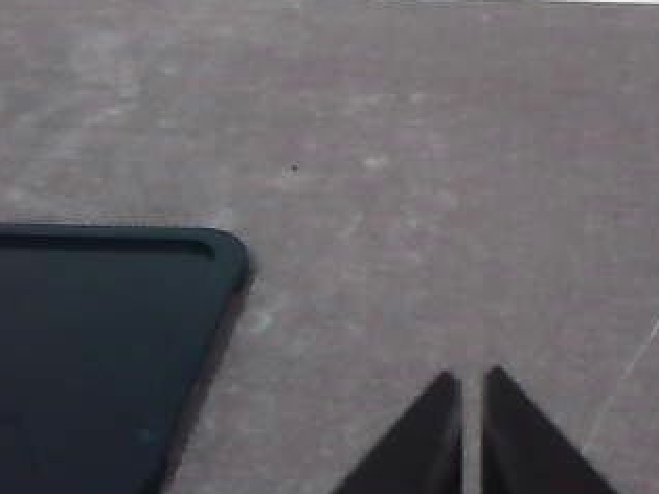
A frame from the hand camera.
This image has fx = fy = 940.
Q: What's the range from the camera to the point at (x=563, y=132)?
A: About 50.2cm from the camera.
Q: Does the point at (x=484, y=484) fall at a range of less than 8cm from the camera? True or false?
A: False.
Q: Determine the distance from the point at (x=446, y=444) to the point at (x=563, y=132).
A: Roughly 42.6cm.
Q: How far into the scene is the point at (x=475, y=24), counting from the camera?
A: Somewhere near 65.4cm.
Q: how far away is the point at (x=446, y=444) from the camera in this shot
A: Depth: 10.1cm.
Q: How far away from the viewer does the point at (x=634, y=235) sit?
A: The point at (x=634, y=235) sits about 41.2cm away.
